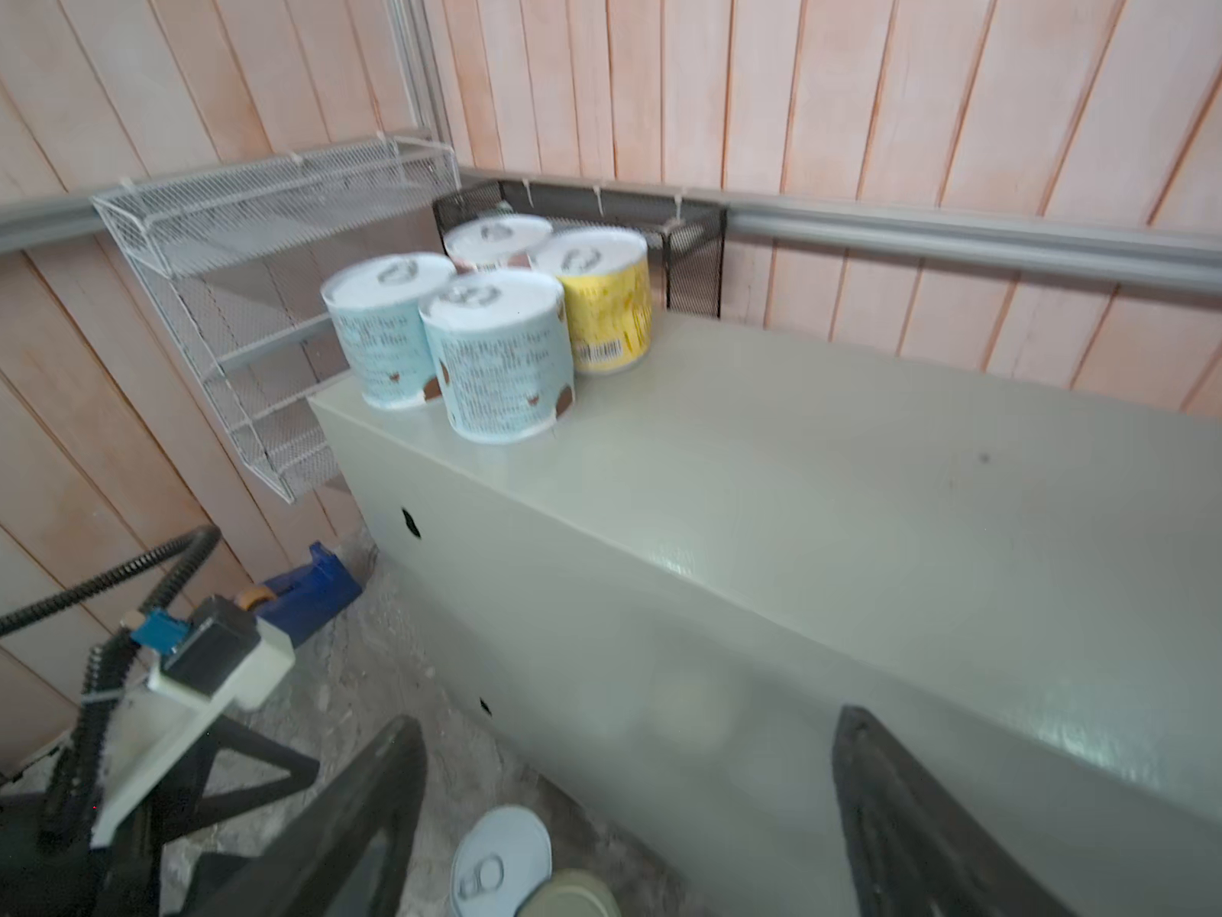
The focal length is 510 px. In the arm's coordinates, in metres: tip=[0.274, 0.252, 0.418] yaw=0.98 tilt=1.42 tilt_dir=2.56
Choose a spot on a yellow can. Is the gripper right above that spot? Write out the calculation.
Yellow can: pixel (596, 259)
Going straight down, the gripper lands at: (634, 871)
Offset right in the picture: about -0.010 m
Offset up in the picture: about 0.262 m
Picture right, in the arm's axes = (cos(yaw), sin(yaw)) = (cos(0.98), sin(0.98)) = (0.557, 0.830)
Picture up, in the arm's axes = (-sin(yaw), cos(yaw)) = (-0.830, 0.557)
Move = offset right * picture right + offset up * picture up = -0.010 * (0.557, 0.830) + 0.262 * (-0.830, 0.557) = (-0.223, 0.138) m
Target = tip + move = (0.274, 0.252) + (-0.223, 0.138) = (0.051, 0.390) m
Distance to move = sqrt((-0.223)^2 + 0.138^2) = 0.262 m
Lined up (within 0.02 m)? 0.262 >= 0.02, so no
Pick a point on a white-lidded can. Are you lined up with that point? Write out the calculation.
White-lidded can: pixel (377, 291)
Going straight down, the gripper lands at: (634, 871)
Offset right in the picture: about -0.132 m
Offset up in the picture: about 0.236 m
Picture right, in the arm's axes = (cos(yaw), sin(yaw)) = (cos(0.98), sin(0.98)) = (0.557, 0.830)
Picture up, in the arm's axes = (-sin(yaw), cos(yaw)) = (-0.830, 0.557)
Move = offset right * picture right + offset up * picture up = -0.132 * (0.557, 0.830) + 0.236 * (-0.830, 0.557) = (-0.269, 0.022) m
Target = tip + move = (0.274, 0.252) + (-0.269, 0.022) = (0.005, 0.274) m
Distance to move = sqrt((-0.269)^2 + 0.022^2) = 0.270 m
Lined up (within 0.02 m)? 0.270 >= 0.02, so no
